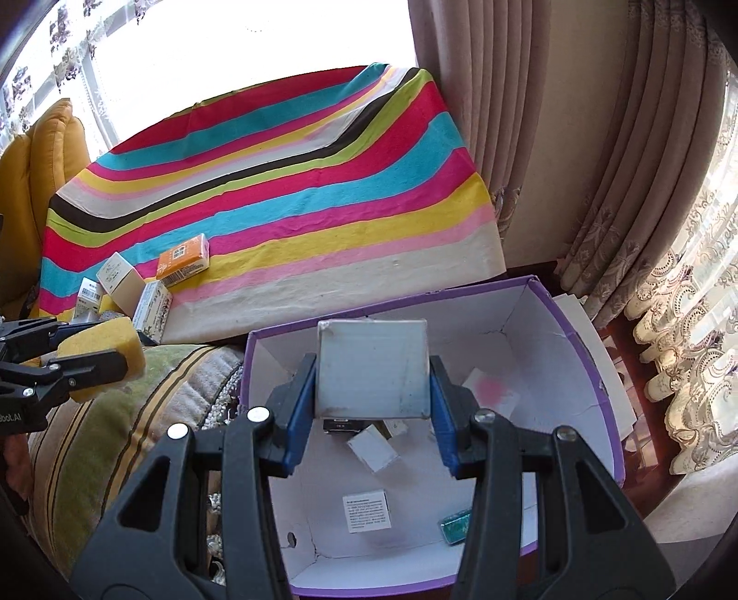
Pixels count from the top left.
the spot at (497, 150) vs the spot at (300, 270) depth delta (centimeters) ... 22.3
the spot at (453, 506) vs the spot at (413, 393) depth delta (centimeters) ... 12.4
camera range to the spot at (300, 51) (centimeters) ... 50.0
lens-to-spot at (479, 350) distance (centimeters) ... 33.4
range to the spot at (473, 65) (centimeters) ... 33.0
